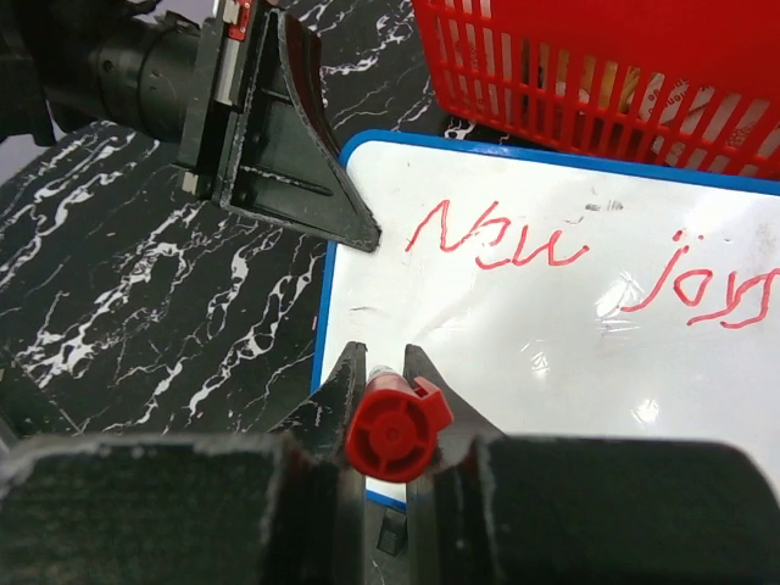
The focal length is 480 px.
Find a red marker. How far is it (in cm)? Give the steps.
Position in the image: (399, 419)
Edge pixels: (357, 411), (435, 443)
Size in the image = √((435 − 357)² + (443 − 411)²) = 84 px
Real size ≈ 1.3 cm
Distance = focal length × real size ÷ size in the image = 480 × 1.3 ÷ 84 = 7.4 cm
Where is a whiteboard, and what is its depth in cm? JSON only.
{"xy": [591, 297], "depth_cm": 22.9}
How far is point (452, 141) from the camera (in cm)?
23.7
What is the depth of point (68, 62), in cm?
23.8
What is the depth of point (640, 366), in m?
0.227
